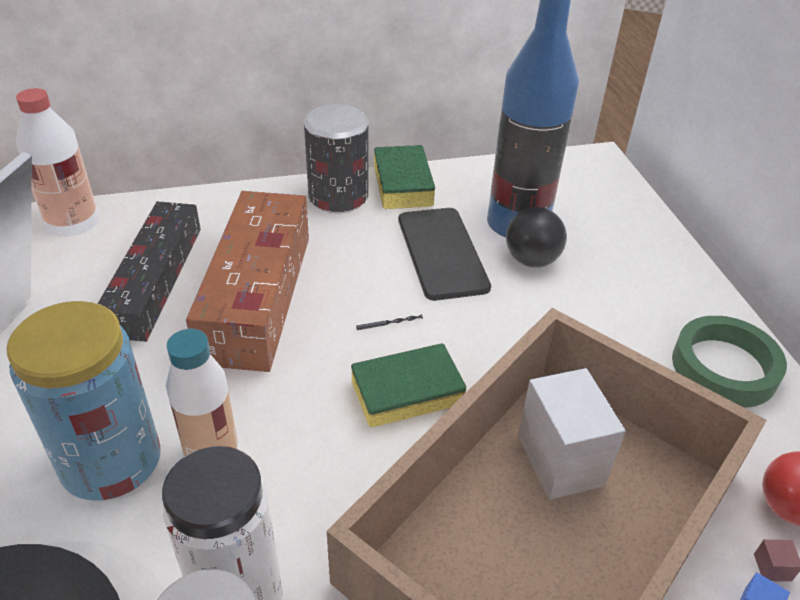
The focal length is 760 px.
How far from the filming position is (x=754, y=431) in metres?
0.603

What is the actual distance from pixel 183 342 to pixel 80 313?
7.9cm

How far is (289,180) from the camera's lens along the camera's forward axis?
3.192 feet

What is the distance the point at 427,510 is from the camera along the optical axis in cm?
62.4

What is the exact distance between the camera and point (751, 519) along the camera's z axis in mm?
630

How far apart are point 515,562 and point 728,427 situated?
0.684 feet

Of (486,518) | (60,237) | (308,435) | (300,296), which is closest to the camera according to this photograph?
(486,518)

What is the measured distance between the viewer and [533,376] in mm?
719

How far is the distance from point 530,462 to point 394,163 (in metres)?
0.444

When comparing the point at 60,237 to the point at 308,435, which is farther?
the point at 60,237

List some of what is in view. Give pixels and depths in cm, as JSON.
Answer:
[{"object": "jar", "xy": [85, 398], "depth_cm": 54.0}, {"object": "phone", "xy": [443, 254], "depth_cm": 85.9}]

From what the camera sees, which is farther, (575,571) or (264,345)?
(264,345)

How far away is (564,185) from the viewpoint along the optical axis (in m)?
0.983

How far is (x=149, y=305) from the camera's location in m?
0.755

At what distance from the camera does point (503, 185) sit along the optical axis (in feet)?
2.818

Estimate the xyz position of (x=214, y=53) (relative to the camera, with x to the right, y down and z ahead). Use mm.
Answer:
(-225, -299, 927)

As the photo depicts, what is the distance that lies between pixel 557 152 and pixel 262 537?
528 mm

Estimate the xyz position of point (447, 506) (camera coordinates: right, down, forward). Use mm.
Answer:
(39, 169, 627)
